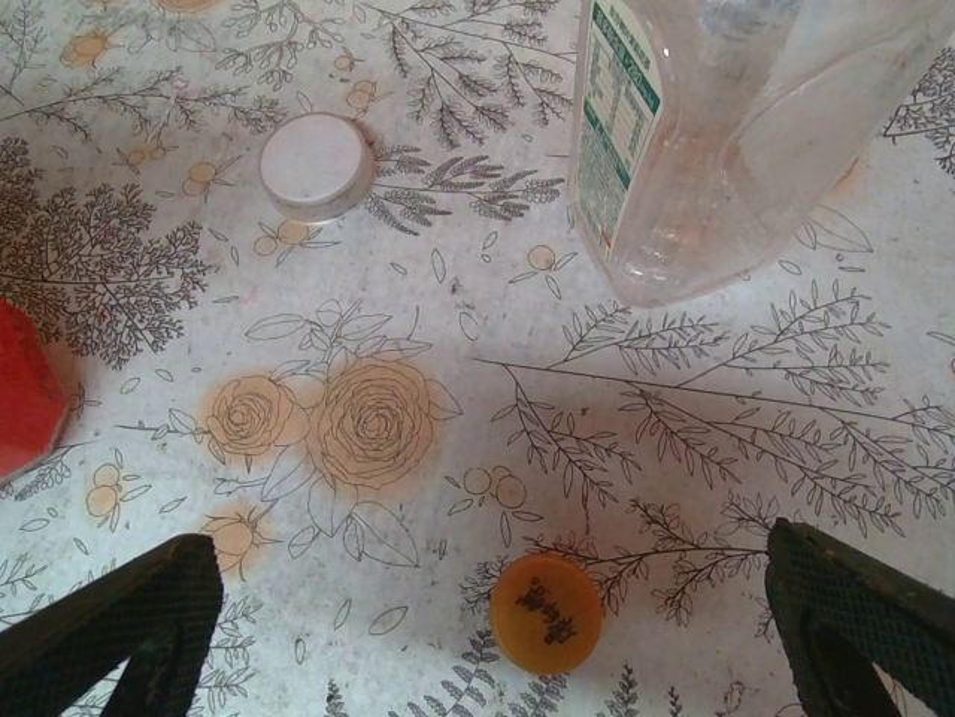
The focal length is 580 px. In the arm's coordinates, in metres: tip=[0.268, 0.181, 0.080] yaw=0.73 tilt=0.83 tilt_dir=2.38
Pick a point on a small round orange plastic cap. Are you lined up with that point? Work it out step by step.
Small round orange plastic cap: pixel (546, 611)
Spot straight below the gripper: (511, 567)
Error right in the image ~ 0.009 m
Error up in the image ~ -0.011 m
Image right, in the arm's axes = (cos(yaw), sin(yaw)) = (cos(0.73), sin(0.73)) = (0.745, 0.667)
Image up, in the arm's axes = (-sin(yaw), cos(yaw)) = (-0.667, 0.745)
Move = error right * image right + error up * image up = 0.009 * (0.745, 0.667) + (-0.011) * (-0.667, 0.745) = (0.014, -0.002) m
Goal = tip + move = (0.268, 0.181) + (0.014, -0.002) = (0.282, 0.179) m
Length of the move = sqrt(0.014**2 + (-0.002)**2) = 0.014 m
Lined up (within 0.02 m)? 0.014 < 0.02, so yes
